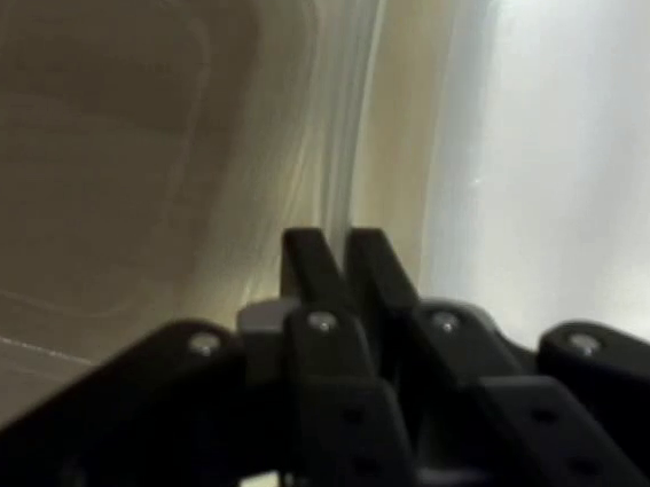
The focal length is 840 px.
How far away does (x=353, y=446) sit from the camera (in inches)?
3.75

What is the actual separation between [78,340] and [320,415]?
250 millimetres

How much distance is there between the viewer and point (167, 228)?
31.7cm

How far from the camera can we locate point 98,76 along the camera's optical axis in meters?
0.293

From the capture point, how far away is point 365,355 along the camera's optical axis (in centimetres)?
12.3

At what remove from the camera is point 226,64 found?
297mm

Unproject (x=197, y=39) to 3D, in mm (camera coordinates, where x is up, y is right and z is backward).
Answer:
(73, -45, -293)

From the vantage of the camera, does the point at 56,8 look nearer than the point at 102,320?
Yes

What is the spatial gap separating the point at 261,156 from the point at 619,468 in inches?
8.97

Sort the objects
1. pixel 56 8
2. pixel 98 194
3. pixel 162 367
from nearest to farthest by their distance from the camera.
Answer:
pixel 162 367
pixel 56 8
pixel 98 194

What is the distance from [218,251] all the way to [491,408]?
0.226m

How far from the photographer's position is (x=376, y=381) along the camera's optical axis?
0.359 feet

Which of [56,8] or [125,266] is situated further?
[125,266]

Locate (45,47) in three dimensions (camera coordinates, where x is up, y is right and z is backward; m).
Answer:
(0.070, -0.100, -0.287)

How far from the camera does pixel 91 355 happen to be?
13.06 inches

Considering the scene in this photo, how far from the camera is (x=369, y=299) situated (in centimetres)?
15.0

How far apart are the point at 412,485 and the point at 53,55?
9.55 inches
